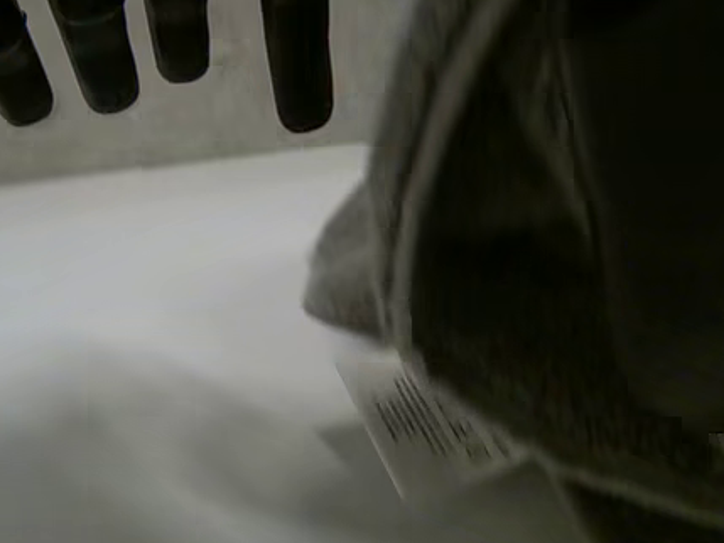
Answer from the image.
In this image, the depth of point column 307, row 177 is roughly 65.2cm.
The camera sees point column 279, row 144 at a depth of 80.6cm.
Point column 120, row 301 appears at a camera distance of 31.7cm.
